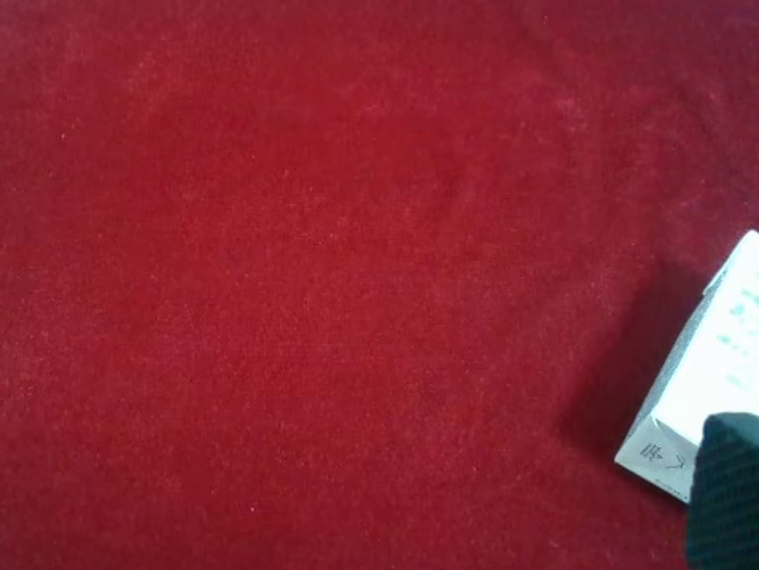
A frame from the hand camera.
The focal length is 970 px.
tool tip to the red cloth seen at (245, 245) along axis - 0.312 metres
